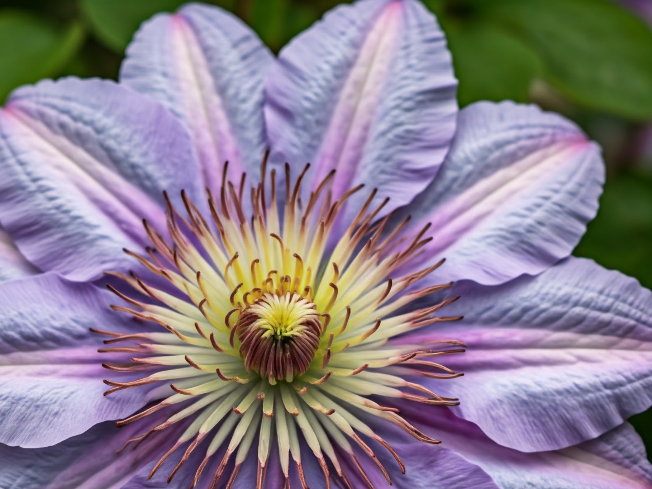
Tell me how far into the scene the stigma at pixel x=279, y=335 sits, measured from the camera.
212 mm.
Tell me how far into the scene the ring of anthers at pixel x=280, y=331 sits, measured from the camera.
213 mm.
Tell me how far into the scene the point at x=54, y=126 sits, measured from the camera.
228 mm.
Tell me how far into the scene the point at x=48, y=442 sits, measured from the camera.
209 mm.
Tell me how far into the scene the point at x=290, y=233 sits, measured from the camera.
227 mm.
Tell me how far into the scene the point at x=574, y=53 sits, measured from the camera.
290 mm.
